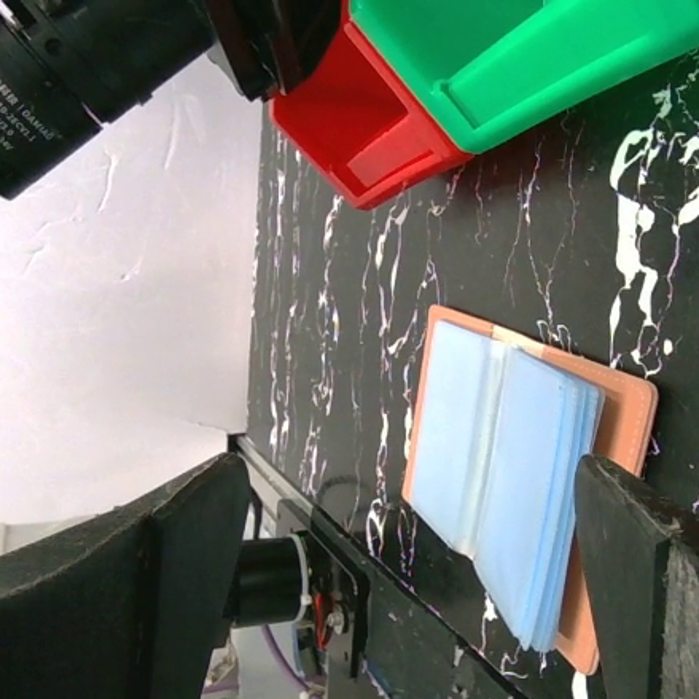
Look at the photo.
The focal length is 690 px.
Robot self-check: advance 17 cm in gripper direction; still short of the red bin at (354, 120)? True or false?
True
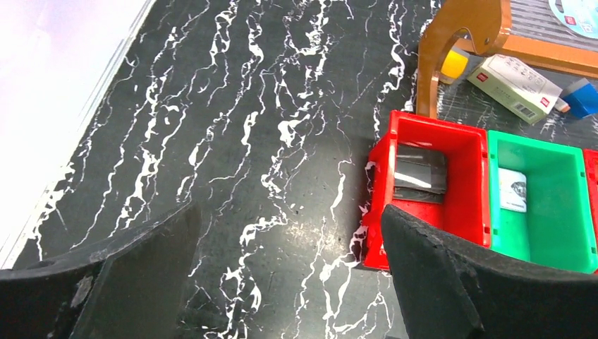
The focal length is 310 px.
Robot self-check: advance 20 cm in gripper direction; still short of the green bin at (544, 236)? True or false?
False
